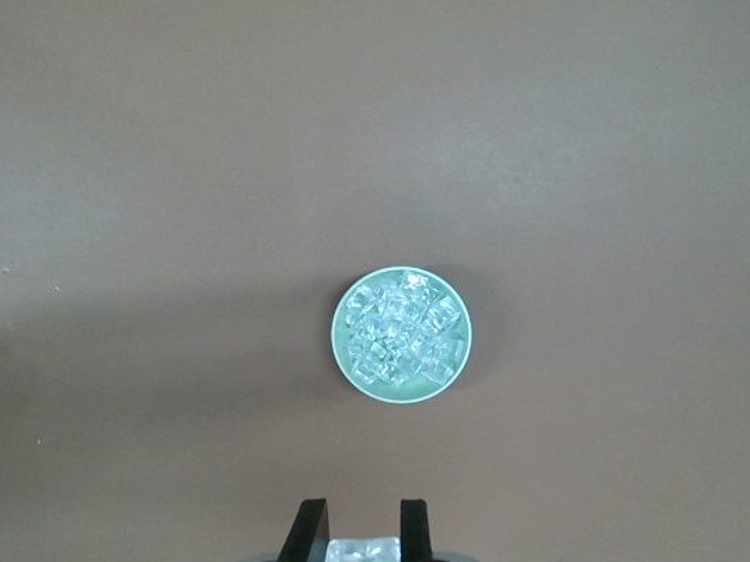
the round green bowl at (x=418, y=388) width (real) (centimeters): 13.6
viewer distance to the round green bowl at (x=418, y=388) (centimeters): 54.0
